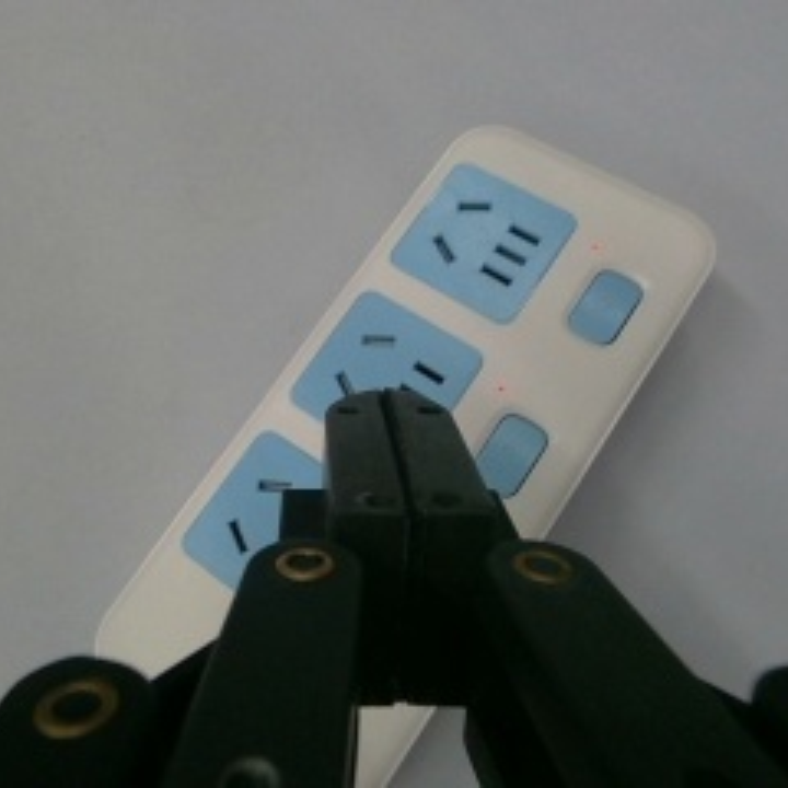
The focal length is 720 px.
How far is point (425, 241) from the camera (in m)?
0.175
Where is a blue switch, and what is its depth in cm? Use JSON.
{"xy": [520, 441], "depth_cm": 15.7}
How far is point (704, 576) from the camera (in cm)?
17.0
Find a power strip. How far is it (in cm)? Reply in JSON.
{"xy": [510, 306], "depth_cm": 16.6}
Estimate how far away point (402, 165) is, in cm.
21.6
